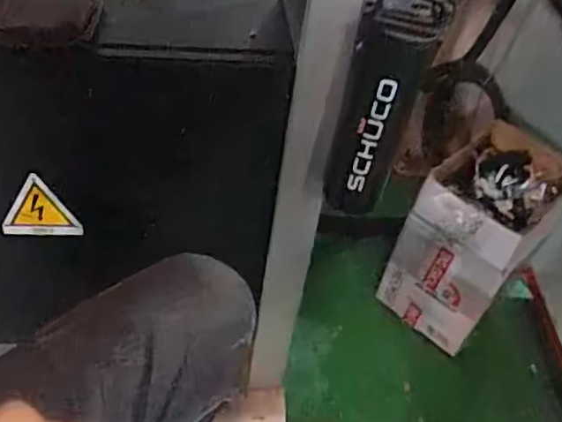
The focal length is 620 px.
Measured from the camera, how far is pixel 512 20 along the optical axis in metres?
1.498

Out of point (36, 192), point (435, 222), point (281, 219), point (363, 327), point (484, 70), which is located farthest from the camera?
point (484, 70)

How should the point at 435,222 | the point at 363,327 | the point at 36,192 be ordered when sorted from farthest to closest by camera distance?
the point at 363,327 → the point at 435,222 → the point at 36,192

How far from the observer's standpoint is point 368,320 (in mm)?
1464

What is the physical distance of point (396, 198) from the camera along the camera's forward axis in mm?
1844

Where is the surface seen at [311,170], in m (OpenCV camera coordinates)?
(0.042, -0.055, 0.853)

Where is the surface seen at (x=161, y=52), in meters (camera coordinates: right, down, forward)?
(-0.131, -0.172, 0.673)

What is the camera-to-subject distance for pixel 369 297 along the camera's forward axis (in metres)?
1.476

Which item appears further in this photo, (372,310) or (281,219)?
(372,310)

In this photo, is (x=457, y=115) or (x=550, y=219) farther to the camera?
(x=457, y=115)

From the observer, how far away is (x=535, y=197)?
1.239m

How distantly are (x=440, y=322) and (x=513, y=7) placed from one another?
0.735 meters

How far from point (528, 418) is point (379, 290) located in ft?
1.292

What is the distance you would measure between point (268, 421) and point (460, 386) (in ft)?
1.624

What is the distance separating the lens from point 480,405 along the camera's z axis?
1345mm

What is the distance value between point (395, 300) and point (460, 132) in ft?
2.000

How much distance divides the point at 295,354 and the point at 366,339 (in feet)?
0.611

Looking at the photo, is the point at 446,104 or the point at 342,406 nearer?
the point at 342,406

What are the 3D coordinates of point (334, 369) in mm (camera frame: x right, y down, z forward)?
(121, 357, 1417)

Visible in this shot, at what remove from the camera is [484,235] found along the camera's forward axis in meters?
1.134

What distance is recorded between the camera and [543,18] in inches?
58.90

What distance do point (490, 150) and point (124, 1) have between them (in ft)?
3.035

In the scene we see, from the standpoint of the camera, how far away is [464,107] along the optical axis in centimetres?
171.1
